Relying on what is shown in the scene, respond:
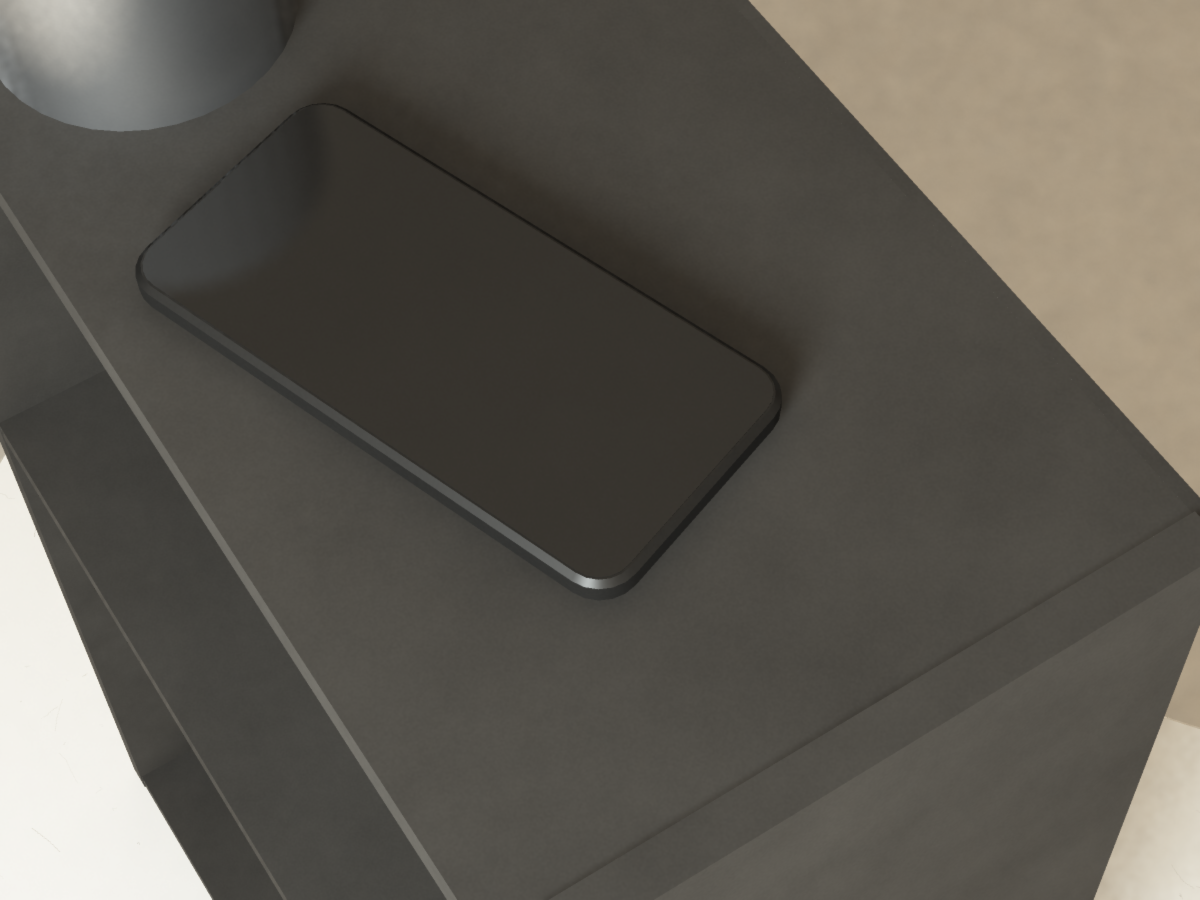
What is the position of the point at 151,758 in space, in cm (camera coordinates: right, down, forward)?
(-21.9, 15.1, 121.3)

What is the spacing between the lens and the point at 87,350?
3.121ft

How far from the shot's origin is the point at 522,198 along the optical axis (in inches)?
23.85

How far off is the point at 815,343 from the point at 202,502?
0.480ft

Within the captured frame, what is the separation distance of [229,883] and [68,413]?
0.323m

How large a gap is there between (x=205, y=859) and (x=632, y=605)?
2.299 feet

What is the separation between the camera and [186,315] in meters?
0.580

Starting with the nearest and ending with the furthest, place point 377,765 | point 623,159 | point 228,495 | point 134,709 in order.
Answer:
point 377,765 → point 228,495 → point 623,159 → point 134,709

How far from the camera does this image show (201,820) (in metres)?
1.208

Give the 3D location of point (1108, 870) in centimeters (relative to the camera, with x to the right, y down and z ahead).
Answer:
(24.5, 20.3, 119.7)

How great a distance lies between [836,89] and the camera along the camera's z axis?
267.2cm

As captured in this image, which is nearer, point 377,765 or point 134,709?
point 377,765

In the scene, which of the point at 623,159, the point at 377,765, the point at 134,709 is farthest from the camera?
the point at 134,709

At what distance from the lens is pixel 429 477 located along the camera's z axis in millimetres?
554

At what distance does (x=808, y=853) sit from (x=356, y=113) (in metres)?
0.218

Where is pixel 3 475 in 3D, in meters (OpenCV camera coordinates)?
(-0.319, 0.014, 1.330)

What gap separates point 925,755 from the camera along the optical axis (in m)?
0.536

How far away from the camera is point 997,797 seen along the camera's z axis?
0.589 m

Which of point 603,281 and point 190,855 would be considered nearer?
point 603,281

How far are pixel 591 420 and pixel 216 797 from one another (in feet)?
2.302

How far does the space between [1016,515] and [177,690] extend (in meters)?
0.421

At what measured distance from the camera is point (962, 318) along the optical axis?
0.584m

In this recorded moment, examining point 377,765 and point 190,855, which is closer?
point 377,765
